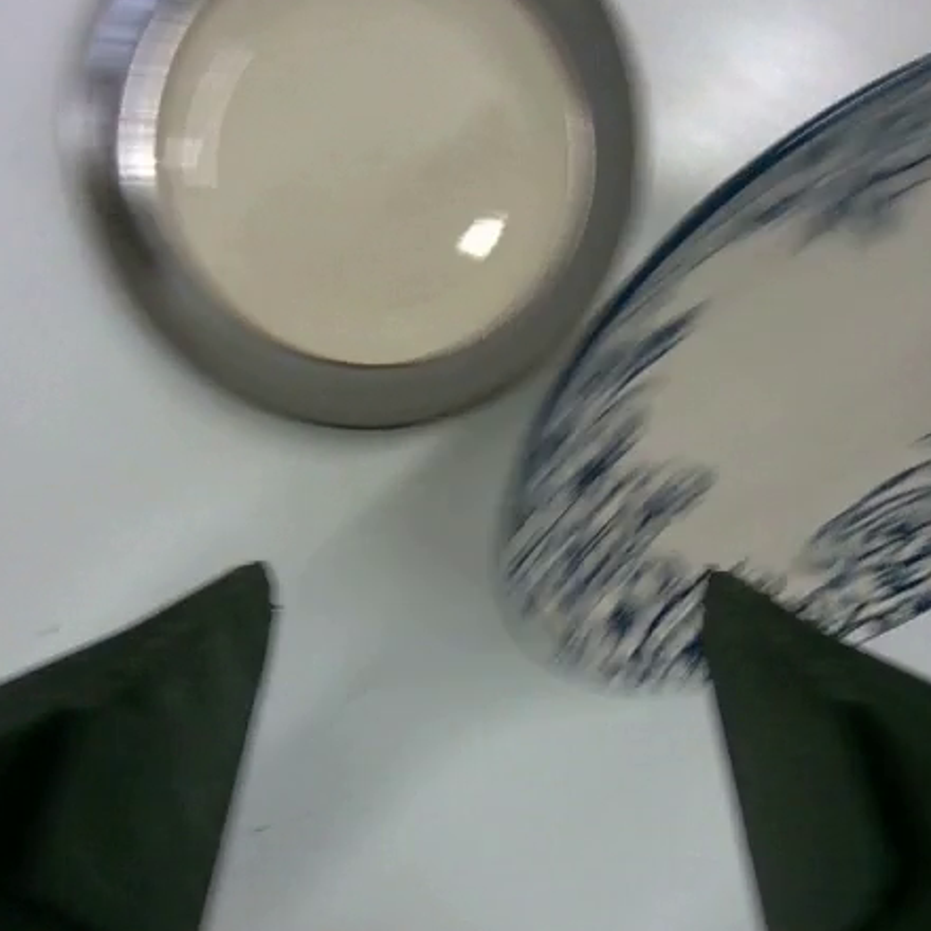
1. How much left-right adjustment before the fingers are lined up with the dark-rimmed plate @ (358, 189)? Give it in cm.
Left by 6.3 centimeters
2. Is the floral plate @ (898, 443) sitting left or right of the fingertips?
Right
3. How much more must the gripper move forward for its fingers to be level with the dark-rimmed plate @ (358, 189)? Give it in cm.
Around 24.6 centimeters
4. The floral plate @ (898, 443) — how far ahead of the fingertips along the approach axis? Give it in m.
Around 0.077 meters
